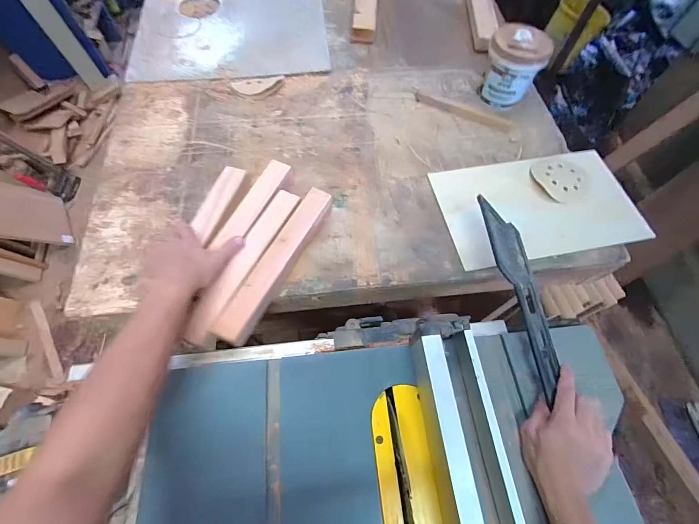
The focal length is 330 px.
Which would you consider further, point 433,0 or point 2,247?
point 2,247

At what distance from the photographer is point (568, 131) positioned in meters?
2.177

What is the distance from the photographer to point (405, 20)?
91.6 cm

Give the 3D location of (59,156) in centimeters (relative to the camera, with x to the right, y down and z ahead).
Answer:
(-156.6, -56.7, 177.0)

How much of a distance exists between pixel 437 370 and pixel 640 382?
154.5cm

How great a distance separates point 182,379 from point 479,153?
0.694m

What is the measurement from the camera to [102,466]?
277 mm

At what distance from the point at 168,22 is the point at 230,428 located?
105.0 cm

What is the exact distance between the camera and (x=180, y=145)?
2.286 ft

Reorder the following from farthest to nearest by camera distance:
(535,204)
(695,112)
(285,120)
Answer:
(695,112) > (285,120) > (535,204)

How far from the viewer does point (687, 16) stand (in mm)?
1531

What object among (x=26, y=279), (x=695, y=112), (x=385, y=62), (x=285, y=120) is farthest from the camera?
(x=26, y=279)

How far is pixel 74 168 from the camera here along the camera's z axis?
1.810 m

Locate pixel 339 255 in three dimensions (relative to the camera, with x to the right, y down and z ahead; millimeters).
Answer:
(-17, -11, 589)

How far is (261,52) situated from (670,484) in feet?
6.725

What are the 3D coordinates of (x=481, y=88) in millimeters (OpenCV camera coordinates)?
(322, -422, 797)

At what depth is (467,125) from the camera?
0.749m

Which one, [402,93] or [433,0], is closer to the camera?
[402,93]

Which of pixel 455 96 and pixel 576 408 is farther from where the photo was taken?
pixel 455 96

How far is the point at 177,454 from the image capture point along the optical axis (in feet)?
1.350

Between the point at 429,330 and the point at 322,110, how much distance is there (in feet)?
1.901

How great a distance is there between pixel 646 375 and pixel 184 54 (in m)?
2.022

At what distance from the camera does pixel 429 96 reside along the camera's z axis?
0.786 meters
